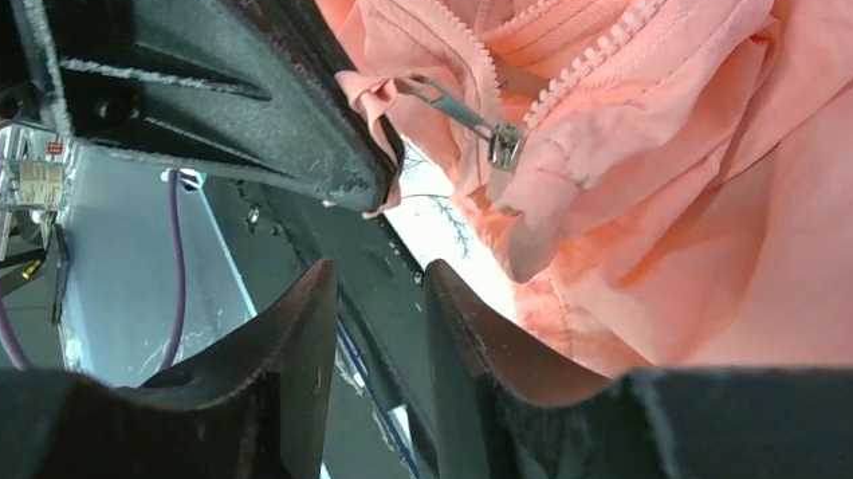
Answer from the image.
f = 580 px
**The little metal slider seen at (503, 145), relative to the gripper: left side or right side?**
For the little metal slider seen at (503, 145), it's right.

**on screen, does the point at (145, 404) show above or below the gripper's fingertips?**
The point at (145, 404) appears below the gripper's fingertips in the camera image.

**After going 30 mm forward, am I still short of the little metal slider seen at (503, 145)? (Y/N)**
N

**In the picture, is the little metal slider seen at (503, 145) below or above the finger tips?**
The little metal slider seen at (503, 145) appears above the finger tips in the picture.

